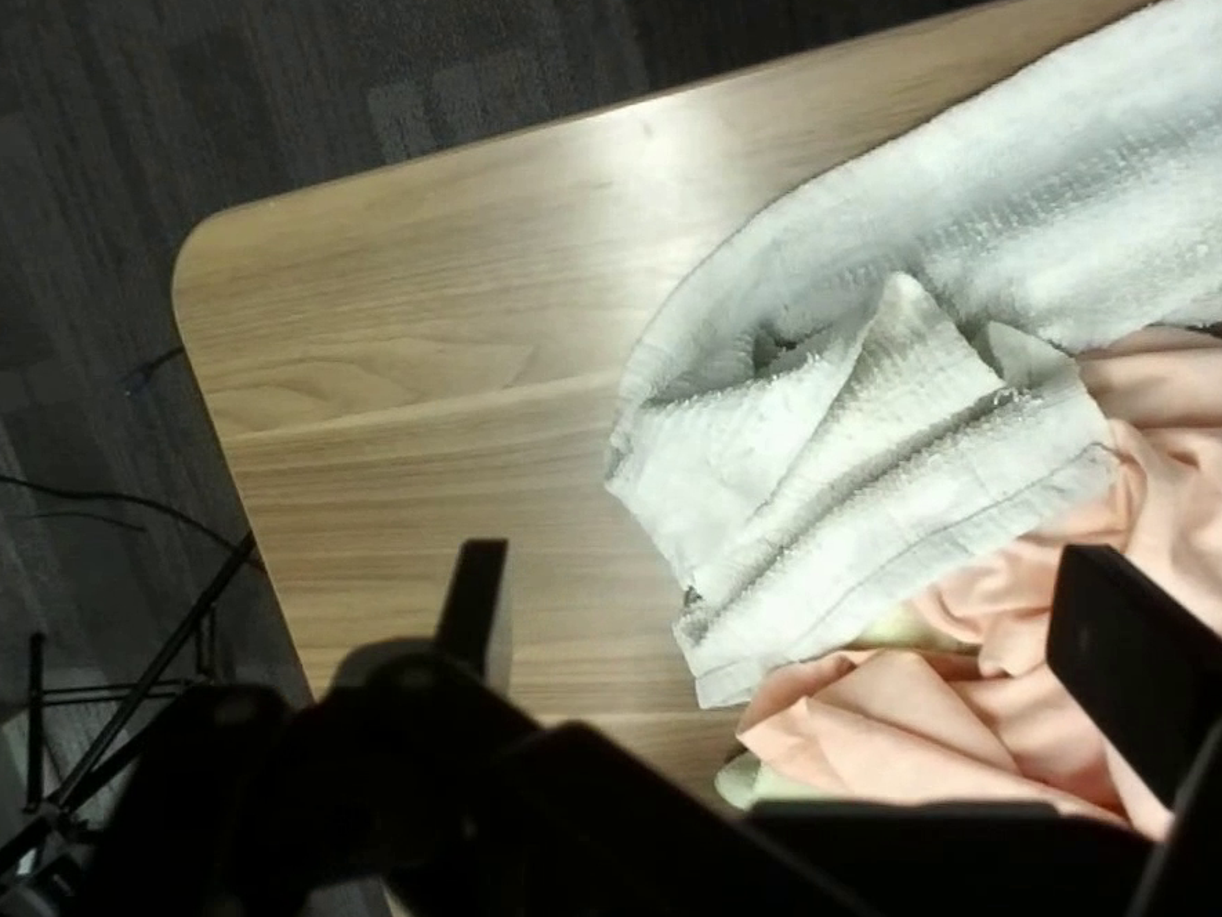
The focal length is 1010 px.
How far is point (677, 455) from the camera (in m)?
0.364
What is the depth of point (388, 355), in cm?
47.2
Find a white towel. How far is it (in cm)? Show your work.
Pixel: (862, 427)
Edges: (900, 138), (1104, 485)
Span in pixels = sqrt((1104 - 900)**2 + (485 - 138)**2) = 403 px
Actual span ~ 14.4 cm
Distance = focal length * actual span / span in pixels = 1010 * 14.4 / 403 = 36.1 cm
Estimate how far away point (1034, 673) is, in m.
0.355
